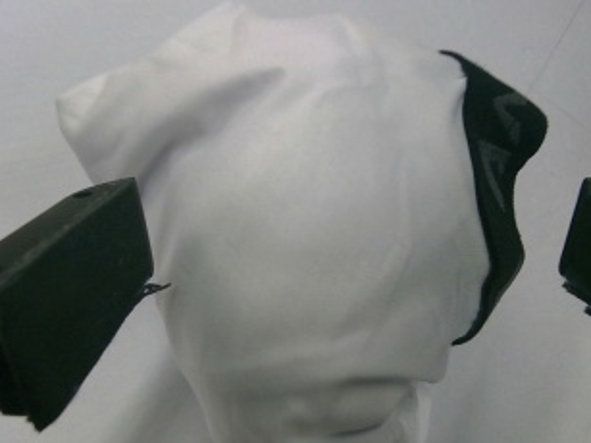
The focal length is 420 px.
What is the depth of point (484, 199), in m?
0.12
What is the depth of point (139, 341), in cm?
14.8
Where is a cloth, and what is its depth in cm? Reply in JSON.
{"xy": [324, 251], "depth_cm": 8.6}
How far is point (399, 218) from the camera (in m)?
0.09
